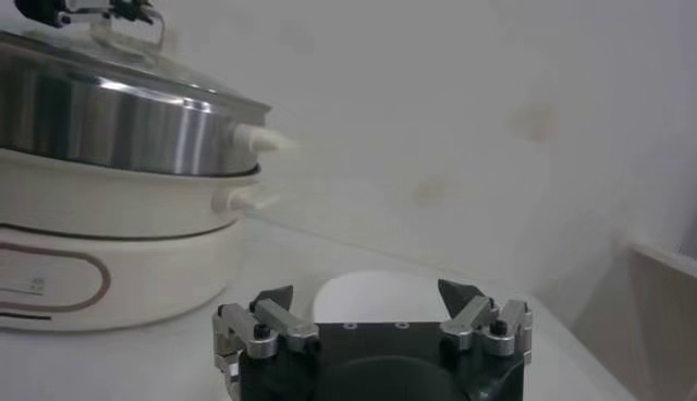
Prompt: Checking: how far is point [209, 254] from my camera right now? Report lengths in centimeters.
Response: 35.4 cm from the camera.

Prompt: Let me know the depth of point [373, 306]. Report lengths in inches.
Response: It's 18.4 in away.

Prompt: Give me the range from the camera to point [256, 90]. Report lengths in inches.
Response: Its depth is about 26.4 in.

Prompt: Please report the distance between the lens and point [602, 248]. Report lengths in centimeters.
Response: Roughly 67.7 cm from the viewpoint.

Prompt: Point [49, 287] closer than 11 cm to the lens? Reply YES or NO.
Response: NO

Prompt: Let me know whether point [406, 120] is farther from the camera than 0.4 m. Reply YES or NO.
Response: YES

